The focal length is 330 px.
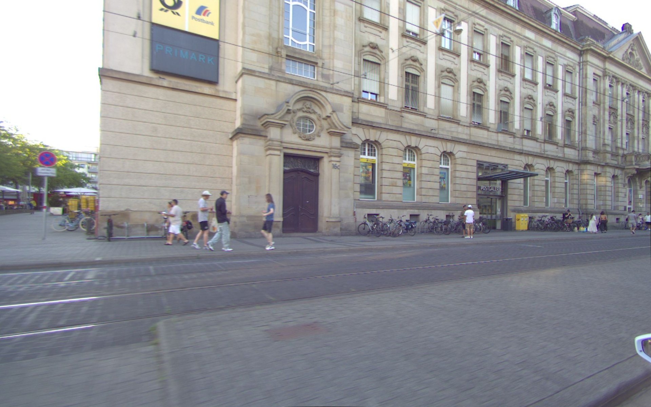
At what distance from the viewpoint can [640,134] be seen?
39.9 metres

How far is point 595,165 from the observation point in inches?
1321

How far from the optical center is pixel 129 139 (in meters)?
14.6

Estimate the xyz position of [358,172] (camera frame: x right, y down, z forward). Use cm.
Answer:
(187, -199, 2037)

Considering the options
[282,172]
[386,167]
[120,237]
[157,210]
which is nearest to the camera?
[120,237]

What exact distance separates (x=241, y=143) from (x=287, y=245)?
645 cm

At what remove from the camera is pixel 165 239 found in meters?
12.3

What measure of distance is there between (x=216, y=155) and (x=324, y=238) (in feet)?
22.0

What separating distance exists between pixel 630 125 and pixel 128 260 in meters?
50.3

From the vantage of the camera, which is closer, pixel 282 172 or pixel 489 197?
pixel 282 172

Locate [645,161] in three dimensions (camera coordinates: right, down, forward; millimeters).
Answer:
(35565, -4773, 37464)

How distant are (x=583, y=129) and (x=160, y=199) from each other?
37.7 m

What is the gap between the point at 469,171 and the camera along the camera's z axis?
24965mm

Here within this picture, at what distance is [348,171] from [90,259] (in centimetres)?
1299

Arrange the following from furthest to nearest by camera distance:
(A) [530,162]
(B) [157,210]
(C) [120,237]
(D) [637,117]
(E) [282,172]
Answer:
(D) [637,117]
(A) [530,162]
(E) [282,172]
(B) [157,210]
(C) [120,237]

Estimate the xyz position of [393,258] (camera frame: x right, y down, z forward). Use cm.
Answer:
(190, 146, 966)

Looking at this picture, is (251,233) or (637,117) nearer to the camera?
(251,233)

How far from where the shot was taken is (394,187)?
21226 mm

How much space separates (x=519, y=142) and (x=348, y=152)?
59.0ft

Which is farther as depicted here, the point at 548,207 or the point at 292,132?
the point at 548,207

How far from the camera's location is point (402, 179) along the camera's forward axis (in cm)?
2245

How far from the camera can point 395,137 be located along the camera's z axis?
2125 cm

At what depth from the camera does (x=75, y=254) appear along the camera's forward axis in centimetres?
839
